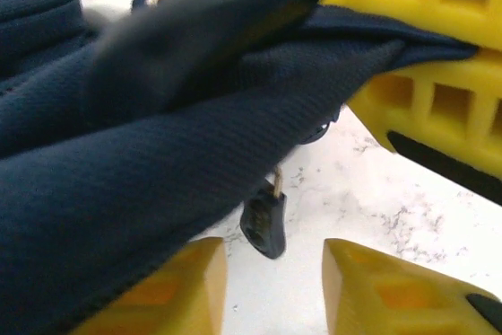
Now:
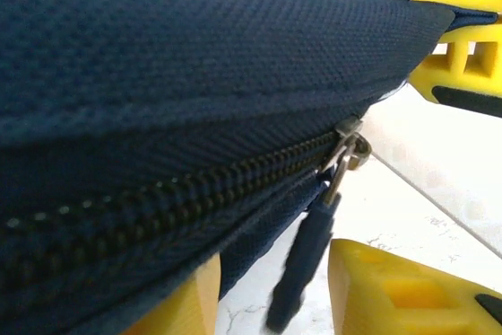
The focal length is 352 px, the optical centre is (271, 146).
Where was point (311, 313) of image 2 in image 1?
[323, 197]
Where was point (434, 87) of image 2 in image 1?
moved
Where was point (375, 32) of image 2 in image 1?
moved
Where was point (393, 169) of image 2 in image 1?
hidden
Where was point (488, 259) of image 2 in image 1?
out of view
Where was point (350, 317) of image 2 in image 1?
on the gripper
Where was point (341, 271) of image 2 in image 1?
on the gripper
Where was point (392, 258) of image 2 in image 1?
on the gripper
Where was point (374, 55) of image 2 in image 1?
moved
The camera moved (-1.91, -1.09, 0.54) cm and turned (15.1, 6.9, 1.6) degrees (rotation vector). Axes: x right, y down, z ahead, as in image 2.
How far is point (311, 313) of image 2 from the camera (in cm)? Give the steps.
Same point in image 1: (323, 197)
Lens distortion: small
Corrected for the turn = (323, 197) rotated by (-15.1, -6.9, -1.6) degrees = (285, 296)
Shift in x = 285 - 311 = -26 px
Pixels from centre = 285 - 271 = 14 px
Depth = (focal length · move right - pixels from centre · move ahead) / shift = (352 · (-1.91) - 14 · 0.54) / (-26) = (-672.32 - 7.56) / (-26) = -679.88 / (-26) = 26.1 cm
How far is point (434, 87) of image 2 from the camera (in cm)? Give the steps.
Same point in image 1: it moved, so can't triangulate
Depth by eye ≈ 11.1 cm
